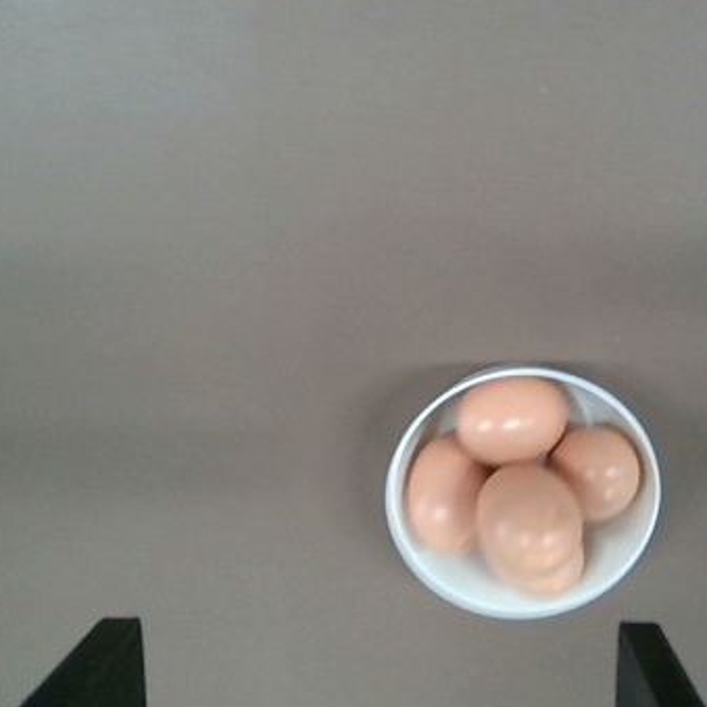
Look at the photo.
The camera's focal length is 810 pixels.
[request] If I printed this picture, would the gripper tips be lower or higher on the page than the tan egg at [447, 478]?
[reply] Lower
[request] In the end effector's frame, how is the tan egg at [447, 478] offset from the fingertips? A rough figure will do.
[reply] Right: 15 mm; down: 20 mm; forward: 187 mm
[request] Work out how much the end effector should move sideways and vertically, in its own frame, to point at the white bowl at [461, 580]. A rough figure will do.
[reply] Right: 22 mm; down: 72 mm
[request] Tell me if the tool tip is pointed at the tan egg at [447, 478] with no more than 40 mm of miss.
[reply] Yep
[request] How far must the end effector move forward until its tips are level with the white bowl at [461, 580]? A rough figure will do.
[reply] 199 mm
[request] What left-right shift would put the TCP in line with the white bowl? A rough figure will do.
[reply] Right: 22 mm
